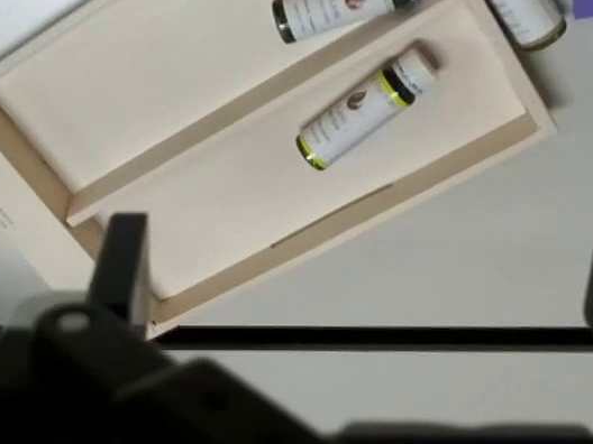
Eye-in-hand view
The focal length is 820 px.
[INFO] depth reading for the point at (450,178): 0.431 metres.
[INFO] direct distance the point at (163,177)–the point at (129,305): 0.337 metres.
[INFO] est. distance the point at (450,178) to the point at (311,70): 0.091 metres.
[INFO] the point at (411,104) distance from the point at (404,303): 0.130 metres.
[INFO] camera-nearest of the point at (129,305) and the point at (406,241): The point at (129,305).
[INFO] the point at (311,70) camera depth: 0.412 metres.
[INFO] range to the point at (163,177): 0.458 metres.
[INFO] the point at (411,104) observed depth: 0.435 metres.
